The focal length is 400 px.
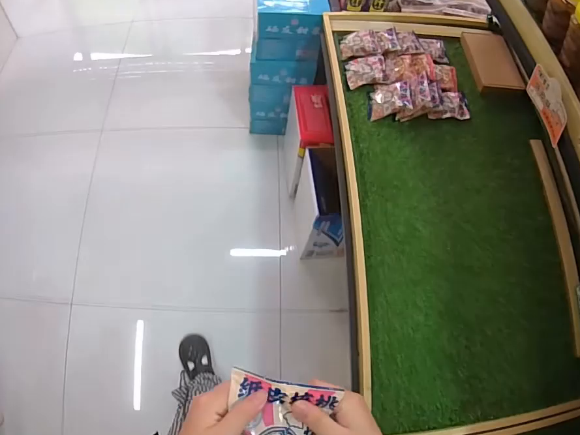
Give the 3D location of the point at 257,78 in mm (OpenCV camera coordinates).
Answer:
(-111, -511, 1408)

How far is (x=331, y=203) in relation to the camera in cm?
124.6

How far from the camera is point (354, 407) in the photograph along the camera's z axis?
1.082 ft

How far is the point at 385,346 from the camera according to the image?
805mm

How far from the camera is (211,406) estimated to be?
0.316 meters

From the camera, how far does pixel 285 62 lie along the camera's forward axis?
53.85 inches

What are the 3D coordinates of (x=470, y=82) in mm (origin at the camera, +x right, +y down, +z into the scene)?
(555, -404, 1075)

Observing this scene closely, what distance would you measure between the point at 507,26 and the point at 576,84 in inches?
9.22

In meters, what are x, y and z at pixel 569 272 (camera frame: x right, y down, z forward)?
(0.715, 0.128, 0.824)

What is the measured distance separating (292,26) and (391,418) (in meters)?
1.155

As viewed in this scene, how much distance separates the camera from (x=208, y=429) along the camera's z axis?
0.303 m

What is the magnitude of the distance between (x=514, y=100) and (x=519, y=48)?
457 mm

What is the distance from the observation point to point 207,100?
1.817m

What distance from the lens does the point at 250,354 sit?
1.333 m

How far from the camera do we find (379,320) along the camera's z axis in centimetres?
83.1
